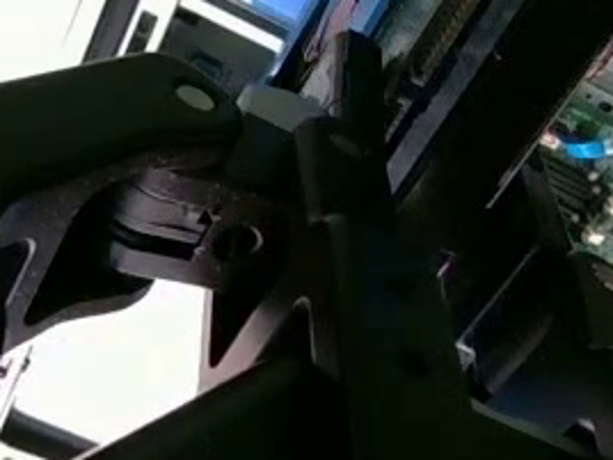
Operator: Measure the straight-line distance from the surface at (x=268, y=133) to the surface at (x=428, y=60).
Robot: Roughly 3.1 centimeters.
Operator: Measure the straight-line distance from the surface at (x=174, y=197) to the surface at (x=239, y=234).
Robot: Roughly 1.1 centimeters.
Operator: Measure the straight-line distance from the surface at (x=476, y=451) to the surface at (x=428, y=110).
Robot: Roughly 6.6 centimeters.
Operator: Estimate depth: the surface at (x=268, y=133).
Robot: I'd say 12.1 centimeters.
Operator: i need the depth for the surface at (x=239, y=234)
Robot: Roughly 11.7 centimeters.
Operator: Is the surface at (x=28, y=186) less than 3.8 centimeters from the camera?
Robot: No.
